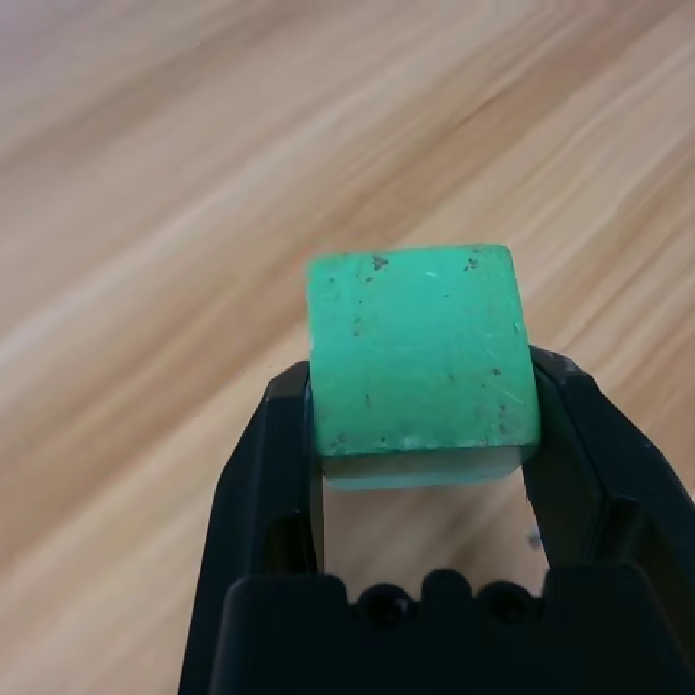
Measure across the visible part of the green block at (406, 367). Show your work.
True span ≈ 3.9 cm
Opposite edges: (312, 374), (530, 359)
Apparent span = √((530 - 312)² + (374 - 359)²) = 219 px
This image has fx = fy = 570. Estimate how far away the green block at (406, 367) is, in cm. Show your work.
Depth = focal length × true span / apparent span = 570 × 3.9 / 219 = 10.2 cm
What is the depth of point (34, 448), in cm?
20.7
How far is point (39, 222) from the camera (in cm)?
27.4
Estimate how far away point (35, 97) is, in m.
0.33
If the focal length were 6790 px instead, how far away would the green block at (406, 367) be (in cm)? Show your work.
Depth = focal length × true span / apparent span = 6790 × 3.9 / 219 = 120.9 cm
